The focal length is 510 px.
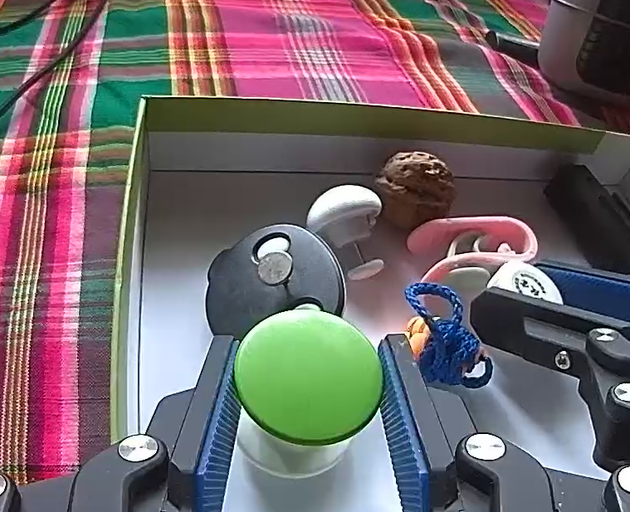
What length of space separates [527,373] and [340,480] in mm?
76

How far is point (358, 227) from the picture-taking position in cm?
16.7

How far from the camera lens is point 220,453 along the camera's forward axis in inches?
3.48

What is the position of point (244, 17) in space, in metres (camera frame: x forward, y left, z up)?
(0.271, 0.041, 0.137)

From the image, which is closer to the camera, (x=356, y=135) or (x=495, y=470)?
(x=495, y=470)

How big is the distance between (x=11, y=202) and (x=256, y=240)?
9.8 cm

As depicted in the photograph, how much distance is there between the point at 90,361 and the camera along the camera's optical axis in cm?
13.9

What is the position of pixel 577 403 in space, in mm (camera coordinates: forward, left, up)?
(158, -92, -53)

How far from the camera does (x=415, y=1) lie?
34.6 centimetres

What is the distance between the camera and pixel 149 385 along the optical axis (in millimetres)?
136

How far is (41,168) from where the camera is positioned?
0.178 m

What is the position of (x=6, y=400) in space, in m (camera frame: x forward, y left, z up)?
(0.125, 0.089, -0.043)

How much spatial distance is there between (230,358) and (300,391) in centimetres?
1.7

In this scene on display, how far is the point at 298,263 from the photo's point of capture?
0.480ft

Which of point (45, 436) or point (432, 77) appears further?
point (432, 77)

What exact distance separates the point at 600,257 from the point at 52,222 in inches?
8.58

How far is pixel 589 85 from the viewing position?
0.283 metres

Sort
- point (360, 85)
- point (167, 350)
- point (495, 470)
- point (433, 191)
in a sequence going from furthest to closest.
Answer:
1. point (360, 85)
2. point (433, 191)
3. point (167, 350)
4. point (495, 470)

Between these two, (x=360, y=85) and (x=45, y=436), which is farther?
(x=360, y=85)

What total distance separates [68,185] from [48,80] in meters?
0.076

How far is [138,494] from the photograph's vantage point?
0.238 ft

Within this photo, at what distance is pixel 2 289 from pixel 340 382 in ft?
0.380

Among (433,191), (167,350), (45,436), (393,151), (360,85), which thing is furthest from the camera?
(360,85)
